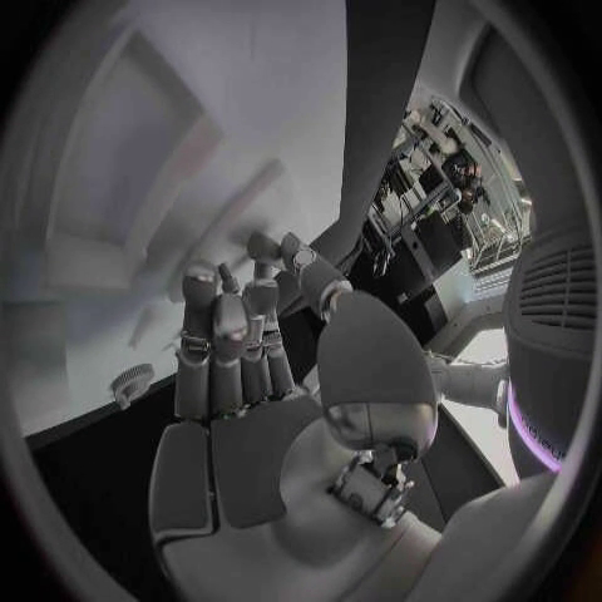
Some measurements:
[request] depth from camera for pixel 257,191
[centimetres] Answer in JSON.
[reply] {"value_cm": 9.2}
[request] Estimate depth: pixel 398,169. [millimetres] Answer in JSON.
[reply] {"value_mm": 898}
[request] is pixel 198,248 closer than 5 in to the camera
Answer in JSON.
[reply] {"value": true}
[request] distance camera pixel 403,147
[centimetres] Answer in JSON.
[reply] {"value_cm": 81.8}
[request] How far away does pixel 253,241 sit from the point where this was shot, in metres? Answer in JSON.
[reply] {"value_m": 0.124}
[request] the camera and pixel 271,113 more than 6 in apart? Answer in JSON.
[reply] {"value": false}
